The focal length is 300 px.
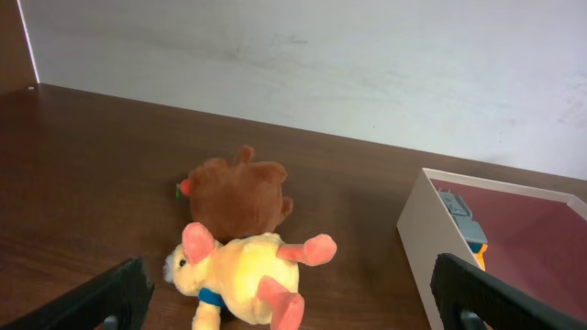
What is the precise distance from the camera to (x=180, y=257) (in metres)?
0.251

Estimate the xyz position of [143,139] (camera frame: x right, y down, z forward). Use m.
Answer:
(-0.247, -0.042, 0.487)

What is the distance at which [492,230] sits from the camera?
15.43 inches

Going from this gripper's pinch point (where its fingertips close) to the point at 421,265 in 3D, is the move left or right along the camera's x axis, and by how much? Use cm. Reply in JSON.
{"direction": "right", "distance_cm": 13.8}

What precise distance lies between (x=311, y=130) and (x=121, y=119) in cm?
36.1

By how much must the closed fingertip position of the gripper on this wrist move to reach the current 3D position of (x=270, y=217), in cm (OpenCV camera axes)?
(-2.4, 2.0, 20.9)

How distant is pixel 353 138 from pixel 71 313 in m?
0.600

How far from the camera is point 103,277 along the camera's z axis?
0.252ft

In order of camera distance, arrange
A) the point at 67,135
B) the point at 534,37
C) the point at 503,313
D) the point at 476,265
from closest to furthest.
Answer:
the point at 503,313, the point at 476,265, the point at 67,135, the point at 534,37

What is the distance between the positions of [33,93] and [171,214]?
0.462 meters

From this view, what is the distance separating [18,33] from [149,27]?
0.829 feet

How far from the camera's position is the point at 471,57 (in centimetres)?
53.9

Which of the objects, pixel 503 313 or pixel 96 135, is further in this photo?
pixel 96 135

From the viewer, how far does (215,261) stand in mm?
241

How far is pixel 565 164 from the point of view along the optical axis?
2.071 feet

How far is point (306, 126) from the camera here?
625 millimetres

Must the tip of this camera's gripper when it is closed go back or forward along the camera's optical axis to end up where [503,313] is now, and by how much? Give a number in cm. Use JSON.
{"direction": "back", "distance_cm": 2.9}

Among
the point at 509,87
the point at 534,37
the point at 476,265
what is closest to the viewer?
the point at 476,265

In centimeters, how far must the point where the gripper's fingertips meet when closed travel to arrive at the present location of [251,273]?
13.5

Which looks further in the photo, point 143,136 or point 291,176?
point 143,136

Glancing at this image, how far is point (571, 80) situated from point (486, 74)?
0.155 m

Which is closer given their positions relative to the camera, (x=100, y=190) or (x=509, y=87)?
(x=100, y=190)

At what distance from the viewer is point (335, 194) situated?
44.1 centimetres

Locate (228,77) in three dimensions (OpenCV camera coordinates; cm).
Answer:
(-12.9, -17.4, 58.6)

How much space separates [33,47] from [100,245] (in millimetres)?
535

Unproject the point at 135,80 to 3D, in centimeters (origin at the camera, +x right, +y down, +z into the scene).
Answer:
(-32.3, -17.3, 60.1)

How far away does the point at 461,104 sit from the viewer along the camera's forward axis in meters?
0.583
